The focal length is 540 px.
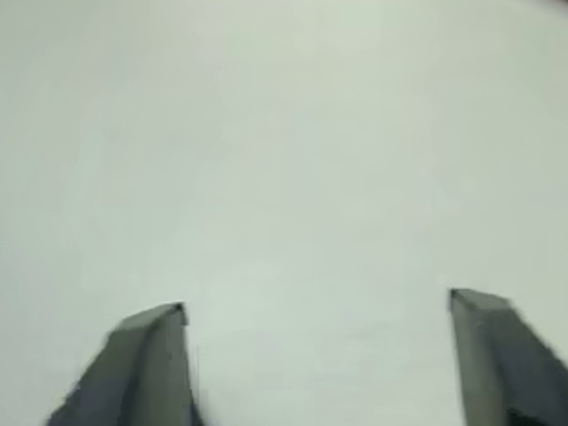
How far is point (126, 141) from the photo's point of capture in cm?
30.9

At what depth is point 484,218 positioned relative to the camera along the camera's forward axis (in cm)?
29.0

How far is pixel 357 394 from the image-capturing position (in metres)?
0.197

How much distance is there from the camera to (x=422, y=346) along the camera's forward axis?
21.8 cm

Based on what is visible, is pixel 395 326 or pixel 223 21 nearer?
pixel 395 326

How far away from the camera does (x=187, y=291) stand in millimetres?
231

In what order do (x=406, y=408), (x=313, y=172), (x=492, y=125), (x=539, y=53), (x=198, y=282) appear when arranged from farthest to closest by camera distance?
(x=539, y=53) → (x=492, y=125) → (x=313, y=172) → (x=198, y=282) → (x=406, y=408)

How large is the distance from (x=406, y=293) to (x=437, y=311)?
0.054 ft

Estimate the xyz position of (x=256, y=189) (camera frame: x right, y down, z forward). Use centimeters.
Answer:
(-1.4, -1.1, 29.0)

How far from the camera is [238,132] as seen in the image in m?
0.330

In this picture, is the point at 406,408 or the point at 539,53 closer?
the point at 406,408

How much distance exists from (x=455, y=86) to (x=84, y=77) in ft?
0.796

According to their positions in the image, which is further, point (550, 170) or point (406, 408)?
point (550, 170)

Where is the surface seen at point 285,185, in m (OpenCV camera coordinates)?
(0.001, -0.014, 0.295)

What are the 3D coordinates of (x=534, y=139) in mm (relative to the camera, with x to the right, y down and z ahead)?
(163, -48, 358)

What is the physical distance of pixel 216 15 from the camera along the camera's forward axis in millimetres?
445

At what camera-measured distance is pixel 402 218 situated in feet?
0.930

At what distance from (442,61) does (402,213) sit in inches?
7.44

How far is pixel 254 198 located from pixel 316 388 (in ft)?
0.380

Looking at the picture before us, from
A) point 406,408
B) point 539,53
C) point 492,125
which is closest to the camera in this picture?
point 406,408

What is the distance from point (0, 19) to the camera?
399 mm

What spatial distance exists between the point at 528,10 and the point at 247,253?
1.349 ft

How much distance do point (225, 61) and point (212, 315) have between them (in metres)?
0.219
